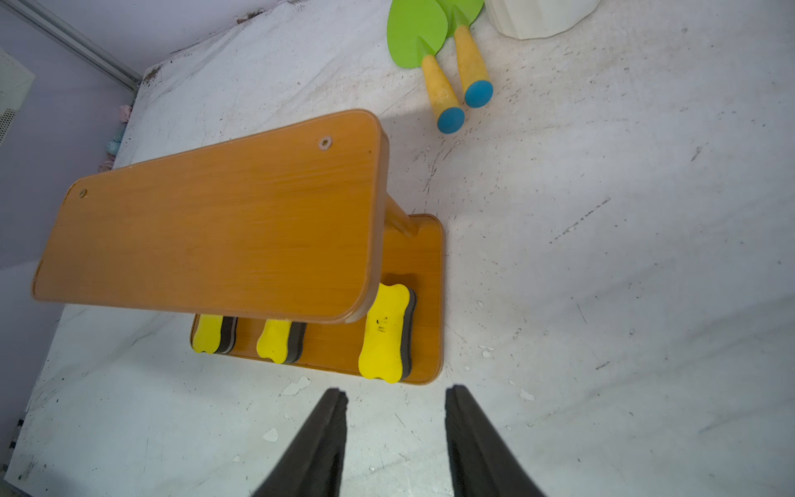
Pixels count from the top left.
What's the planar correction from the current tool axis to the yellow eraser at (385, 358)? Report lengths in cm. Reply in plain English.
To line the gripper up with the yellow eraser at (385, 358) in its own frame, it should move 0.7 centimeters to the left and 8.4 centimeters down.
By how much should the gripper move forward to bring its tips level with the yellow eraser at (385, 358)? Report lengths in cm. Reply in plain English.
The axial distance from the jaws to the yellow eraser at (385, 358) is 9.5 centimeters.
